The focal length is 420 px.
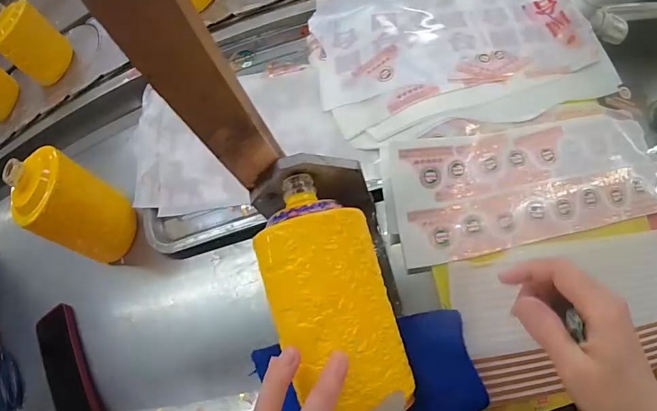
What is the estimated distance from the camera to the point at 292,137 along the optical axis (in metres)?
0.48

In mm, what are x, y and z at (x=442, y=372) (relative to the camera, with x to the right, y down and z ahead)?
(92, 141, 326)

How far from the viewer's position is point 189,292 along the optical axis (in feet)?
1.47

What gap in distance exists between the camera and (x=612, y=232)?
1.164ft

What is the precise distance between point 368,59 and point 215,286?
1.013 feet

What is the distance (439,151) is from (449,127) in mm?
32

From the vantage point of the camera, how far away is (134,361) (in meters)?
0.43

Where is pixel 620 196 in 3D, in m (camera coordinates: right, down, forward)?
(0.304, -0.013, 0.364)

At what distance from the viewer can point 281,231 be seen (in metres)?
0.29

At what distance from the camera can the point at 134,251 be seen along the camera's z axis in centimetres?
48.0

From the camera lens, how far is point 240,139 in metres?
0.28

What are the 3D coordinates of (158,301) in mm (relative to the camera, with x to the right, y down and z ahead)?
(-204, 105, 454)

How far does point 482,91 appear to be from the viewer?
17.24 inches

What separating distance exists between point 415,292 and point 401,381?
13.7 centimetres

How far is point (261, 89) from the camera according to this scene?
51.0cm
